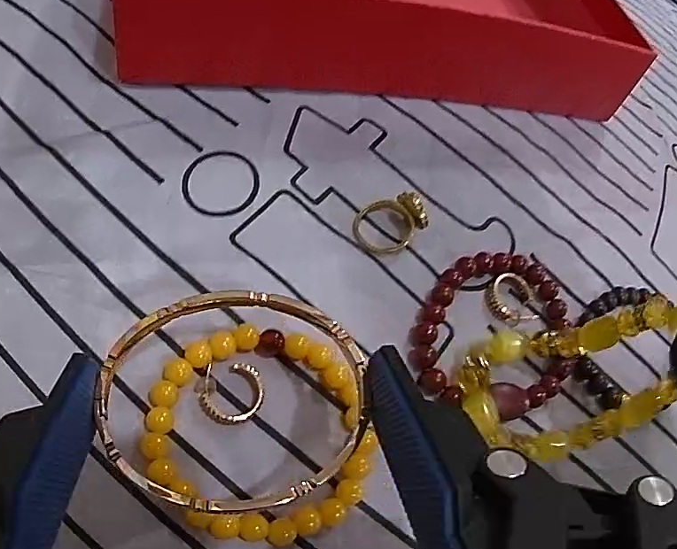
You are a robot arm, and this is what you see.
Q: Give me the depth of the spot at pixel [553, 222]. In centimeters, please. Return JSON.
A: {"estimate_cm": 21.1}
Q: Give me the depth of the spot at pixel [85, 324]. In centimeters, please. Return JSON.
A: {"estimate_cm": 14.2}
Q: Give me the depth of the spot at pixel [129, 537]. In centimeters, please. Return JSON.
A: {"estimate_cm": 12.2}
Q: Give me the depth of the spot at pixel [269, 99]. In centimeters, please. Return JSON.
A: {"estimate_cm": 19.9}
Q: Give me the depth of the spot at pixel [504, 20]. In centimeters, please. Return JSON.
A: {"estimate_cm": 18.4}
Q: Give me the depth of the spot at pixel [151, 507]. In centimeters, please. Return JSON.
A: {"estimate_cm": 12.7}
